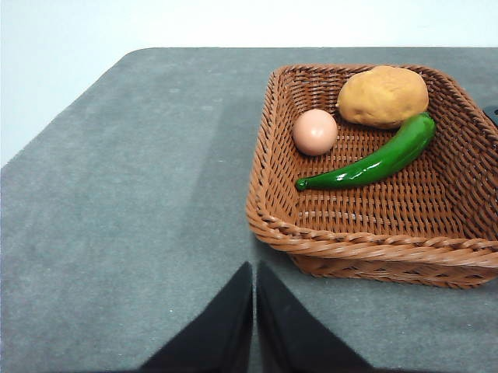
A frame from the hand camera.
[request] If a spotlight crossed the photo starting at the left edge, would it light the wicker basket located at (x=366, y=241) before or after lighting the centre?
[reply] After.
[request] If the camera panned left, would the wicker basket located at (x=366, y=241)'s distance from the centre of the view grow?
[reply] Yes.
